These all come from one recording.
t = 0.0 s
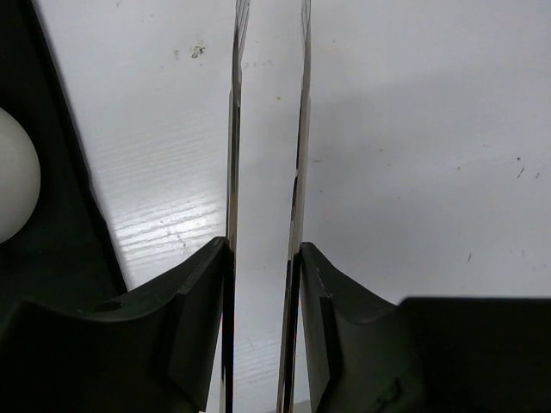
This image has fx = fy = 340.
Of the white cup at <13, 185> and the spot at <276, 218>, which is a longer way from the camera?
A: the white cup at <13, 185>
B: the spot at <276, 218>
B
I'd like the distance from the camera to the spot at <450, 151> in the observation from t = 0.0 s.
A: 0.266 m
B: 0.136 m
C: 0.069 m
A
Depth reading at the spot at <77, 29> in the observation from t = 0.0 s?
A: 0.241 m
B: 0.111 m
A
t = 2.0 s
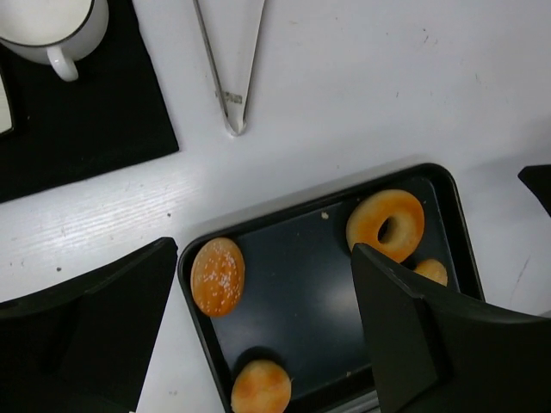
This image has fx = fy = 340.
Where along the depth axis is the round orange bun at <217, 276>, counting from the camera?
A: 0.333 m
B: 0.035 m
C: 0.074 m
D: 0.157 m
A
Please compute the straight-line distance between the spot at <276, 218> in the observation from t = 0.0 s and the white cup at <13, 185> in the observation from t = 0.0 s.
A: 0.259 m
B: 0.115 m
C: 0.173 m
C
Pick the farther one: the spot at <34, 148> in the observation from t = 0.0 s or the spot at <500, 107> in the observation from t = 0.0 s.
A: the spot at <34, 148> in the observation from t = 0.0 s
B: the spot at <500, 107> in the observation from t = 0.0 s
B
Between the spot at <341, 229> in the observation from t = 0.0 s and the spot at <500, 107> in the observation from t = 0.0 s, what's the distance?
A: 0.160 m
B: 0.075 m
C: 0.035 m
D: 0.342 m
A
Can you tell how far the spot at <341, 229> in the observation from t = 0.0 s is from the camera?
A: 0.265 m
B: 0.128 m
A
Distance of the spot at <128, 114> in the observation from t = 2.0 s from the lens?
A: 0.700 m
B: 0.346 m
B
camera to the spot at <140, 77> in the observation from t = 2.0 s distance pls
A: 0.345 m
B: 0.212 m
A
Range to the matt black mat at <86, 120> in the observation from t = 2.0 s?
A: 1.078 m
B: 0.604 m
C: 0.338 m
C
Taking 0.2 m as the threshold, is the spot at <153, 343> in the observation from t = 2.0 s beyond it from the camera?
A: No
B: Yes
A
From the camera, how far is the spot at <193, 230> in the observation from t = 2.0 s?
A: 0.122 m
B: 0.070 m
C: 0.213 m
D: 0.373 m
D
